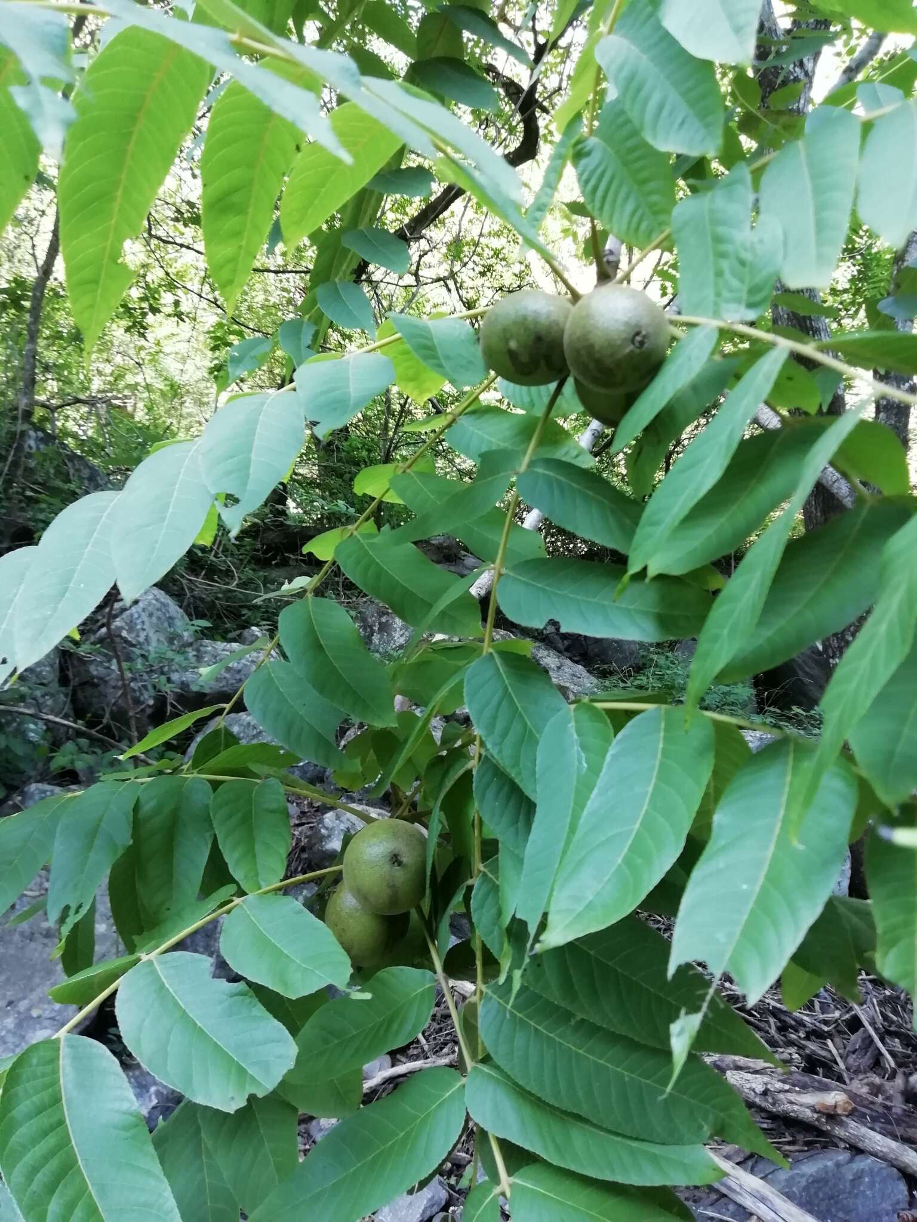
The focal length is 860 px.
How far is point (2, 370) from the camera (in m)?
1.724
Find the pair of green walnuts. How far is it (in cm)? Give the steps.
Position in the image: (578, 343)
Edges: (480, 334), (664, 353)
Apparent size = sqrt((664 - 480)^2 + (353 - 334)^2) = 185 px
True size: about 7.5 cm
Distance = focal length * true size / apparent size = 860 * 7.5 / 185 = 34.9 cm
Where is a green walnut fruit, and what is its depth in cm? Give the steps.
Position in the image: (615, 339)
Edges: (591, 385), (640, 292)
Apparent size = sqrt((640 - 591)^2 + (385 - 292)^2) = 105 px
True size: about 4.1 cm
Distance = focal length * true size / apparent size = 860 * 4.1 / 105 = 33.6 cm
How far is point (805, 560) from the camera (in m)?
0.306
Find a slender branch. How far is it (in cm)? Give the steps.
Position in the image: (186, 934)
Edges: (54, 1034), (338, 866)
Apparent size = sqrt((338 - 54)^2 + (1034 - 866)^2) = 330 px
True size: about 14.2 cm
Distance = focal length * true size / apparent size = 860 * 14.2 / 330 = 37.0 cm
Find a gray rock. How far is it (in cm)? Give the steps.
Position in the image: (215, 685)
Edges: (170, 691), (258, 653)
Apparent size = sqrt((258 - 170)^2 + (691 - 653)^2) = 96 px
True size: about 19.4 cm
Distance = focal length * true size / apparent size = 860 * 19.4 / 96 = 173.8 cm
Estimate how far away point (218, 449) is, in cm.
33.3
